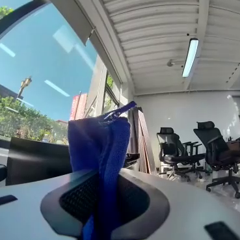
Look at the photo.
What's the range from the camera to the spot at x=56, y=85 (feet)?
3.3 feet.

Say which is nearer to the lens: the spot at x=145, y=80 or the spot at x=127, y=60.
The spot at x=127, y=60.

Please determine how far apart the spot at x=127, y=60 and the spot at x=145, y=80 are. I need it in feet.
3.4 feet.

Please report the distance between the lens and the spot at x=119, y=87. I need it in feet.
9.3 feet.

